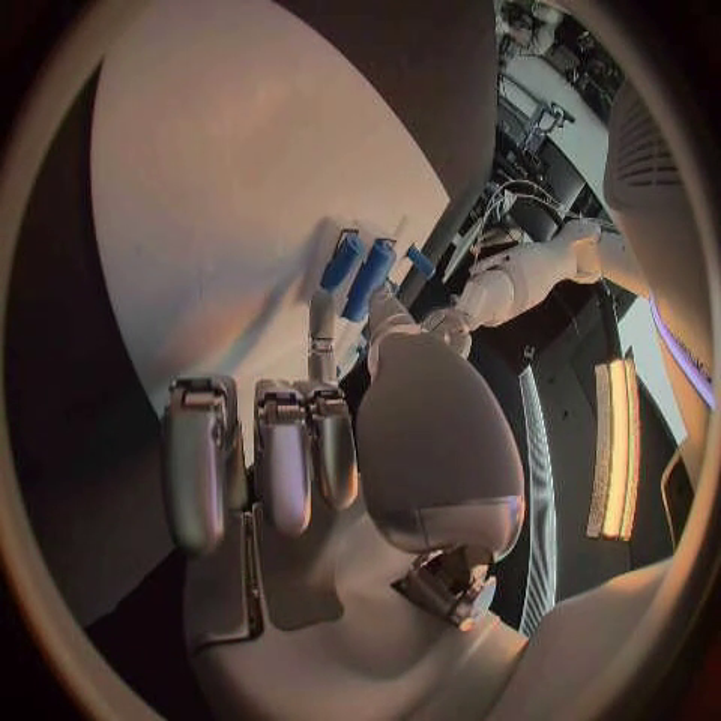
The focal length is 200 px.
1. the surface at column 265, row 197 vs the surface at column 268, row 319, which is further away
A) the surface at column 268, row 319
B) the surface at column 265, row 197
A) the surface at column 268, row 319
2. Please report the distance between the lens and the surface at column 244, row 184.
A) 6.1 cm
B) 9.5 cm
A) 6.1 cm
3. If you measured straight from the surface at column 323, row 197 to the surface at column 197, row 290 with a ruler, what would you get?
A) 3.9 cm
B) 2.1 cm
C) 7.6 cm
C) 7.6 cm
